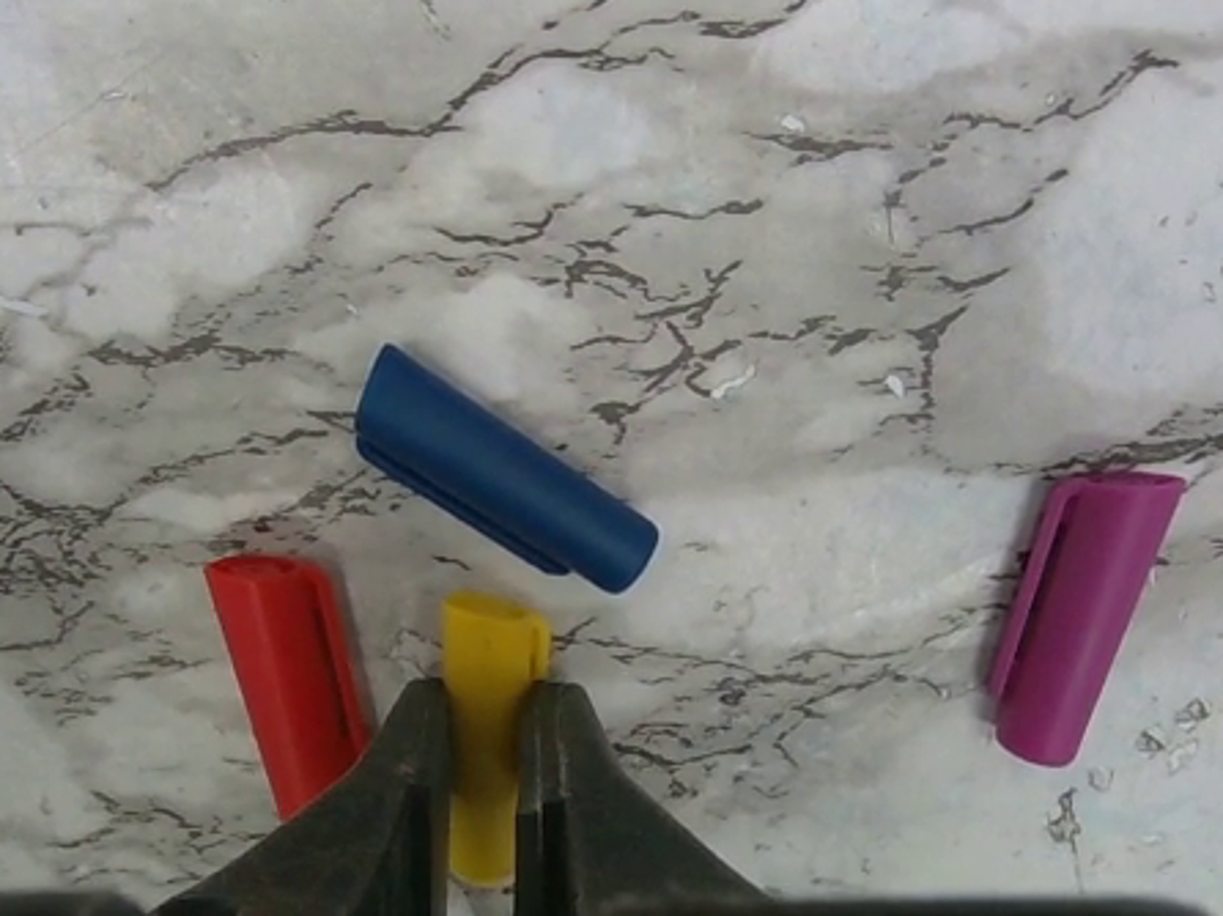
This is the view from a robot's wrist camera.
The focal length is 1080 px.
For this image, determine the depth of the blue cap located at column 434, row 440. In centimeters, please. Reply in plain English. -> The camera sees the blue cap located at column 434, row 440 at a depth of 13.0 cm.
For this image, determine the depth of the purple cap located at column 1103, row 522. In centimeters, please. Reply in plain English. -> The camera sees the purple cap located at column 1103, row 522 at a depth of 13.8 cm.
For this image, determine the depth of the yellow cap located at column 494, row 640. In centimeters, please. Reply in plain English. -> The camera sees the yellow cap located at column 494, row 640 at a depth of 14.3 cm.
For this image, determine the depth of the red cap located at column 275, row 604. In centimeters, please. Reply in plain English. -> The camera sees the red cap located at column 275, row 604 at a depth of 13.7 cm.
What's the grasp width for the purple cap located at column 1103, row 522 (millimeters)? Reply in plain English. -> The real width of the purple cap located at column 1103, row 522 is roughly 14 mm.
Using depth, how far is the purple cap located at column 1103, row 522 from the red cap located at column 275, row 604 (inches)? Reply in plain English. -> The vector from the purple cap located at column 1103, row 522 to the red cap located at column 275, row 604 has a length of 4.2 in.
